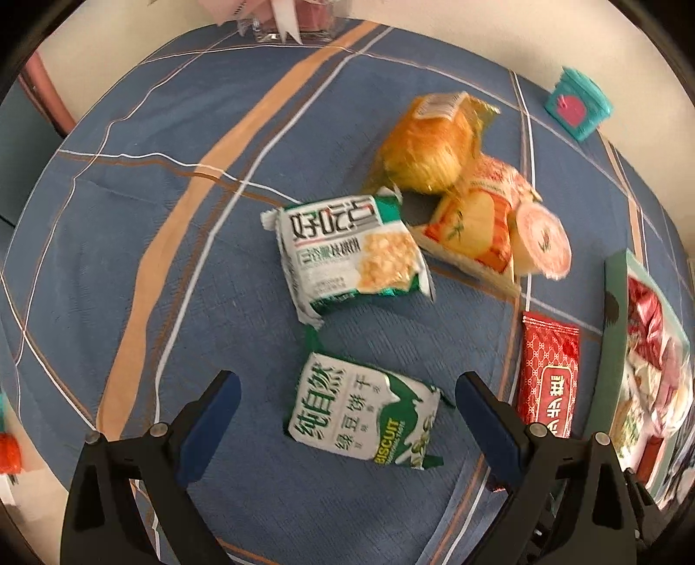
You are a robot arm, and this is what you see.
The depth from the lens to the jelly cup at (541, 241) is 0.116 meters.
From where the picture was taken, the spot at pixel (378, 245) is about 0.118 meters away.
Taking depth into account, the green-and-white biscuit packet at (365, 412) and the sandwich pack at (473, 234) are 0.097 meters apart.
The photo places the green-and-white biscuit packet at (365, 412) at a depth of 0.102 meters.
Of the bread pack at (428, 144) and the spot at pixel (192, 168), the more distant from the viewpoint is the spot at pixel (192, 168).
